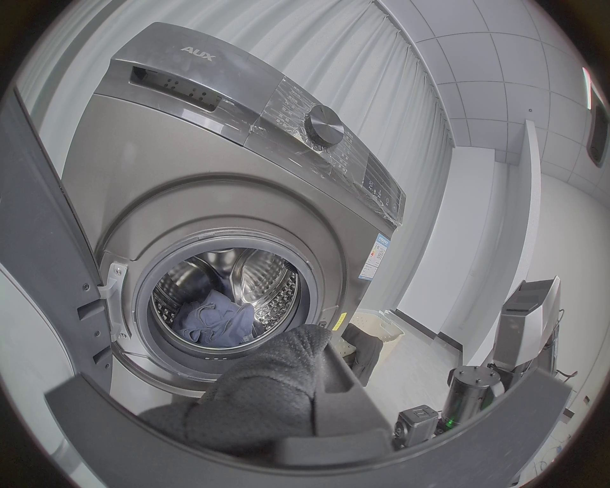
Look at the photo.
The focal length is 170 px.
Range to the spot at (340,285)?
Somewhere near 34.5 centimetres.

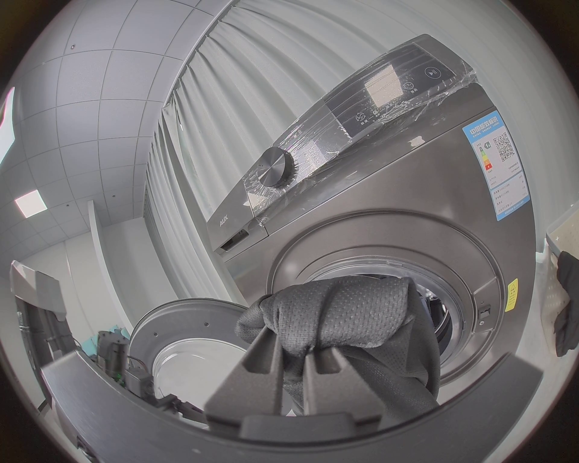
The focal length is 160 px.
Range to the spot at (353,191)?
Somewhere near 17.9 centimetres.

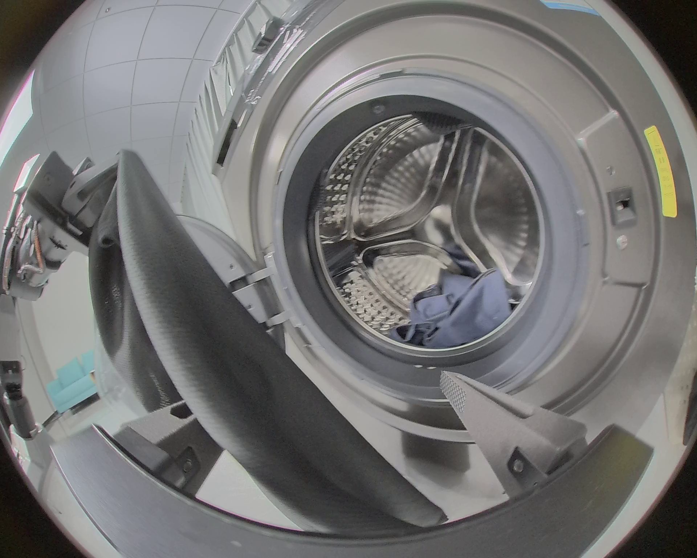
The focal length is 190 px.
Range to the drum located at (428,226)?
Somewhere near 39.2 centimetres.

